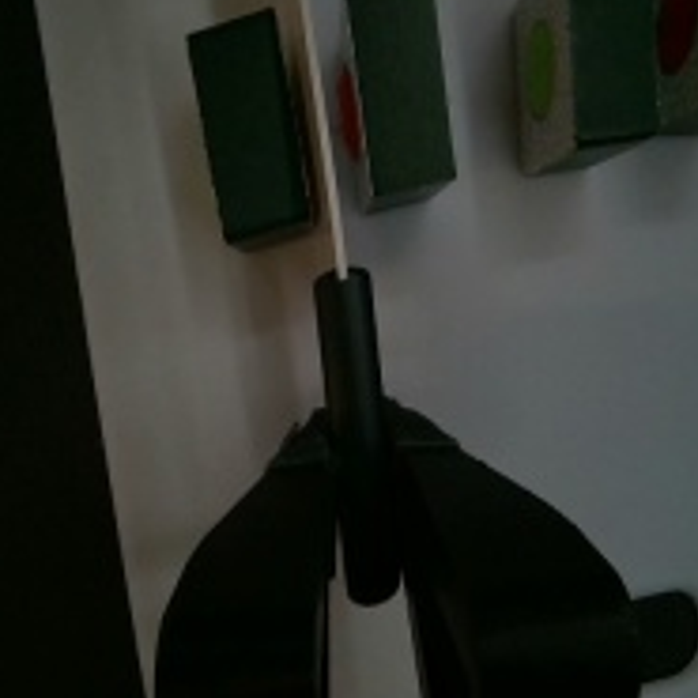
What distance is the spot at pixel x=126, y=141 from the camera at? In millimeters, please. 173 millimeters
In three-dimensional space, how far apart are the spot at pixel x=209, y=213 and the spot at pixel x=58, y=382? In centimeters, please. 5.8 centimeters
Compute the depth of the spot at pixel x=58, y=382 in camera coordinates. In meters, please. 0.172 meters
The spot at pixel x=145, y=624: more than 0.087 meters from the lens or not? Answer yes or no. yes
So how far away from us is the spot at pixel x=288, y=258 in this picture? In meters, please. 0.177 meters
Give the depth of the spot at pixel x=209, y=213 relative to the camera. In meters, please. 0.175 meters
